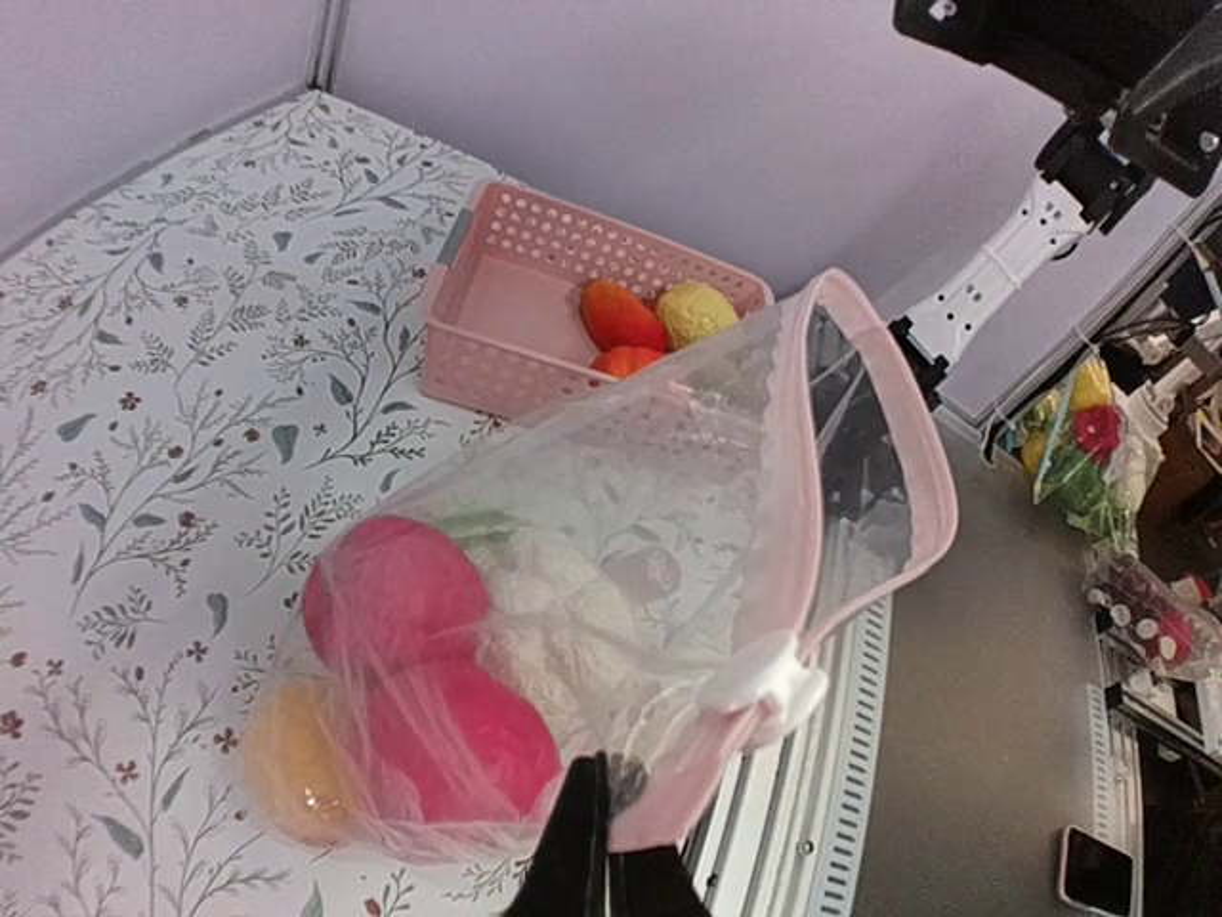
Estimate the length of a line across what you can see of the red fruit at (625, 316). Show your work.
True size ≈ 6.6 cm
Opposite edges: (582, 315), (657, 317)
Size in the image = √((657 − 582)² + (317 − 315)²) = 75 px
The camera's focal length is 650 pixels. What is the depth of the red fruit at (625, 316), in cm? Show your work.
Distance from the camera = focal length × true size / size in the image = 650 × 6.6 / 75 = 57.2 cm
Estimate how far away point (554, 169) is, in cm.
75.6
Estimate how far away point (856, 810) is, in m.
0.398
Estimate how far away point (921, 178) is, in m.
0.619
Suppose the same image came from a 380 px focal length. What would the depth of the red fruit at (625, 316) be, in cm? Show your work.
Distance from the camera = focal length × true size / size in the image = 380 × 6.6 / 75 = 33.4 cm
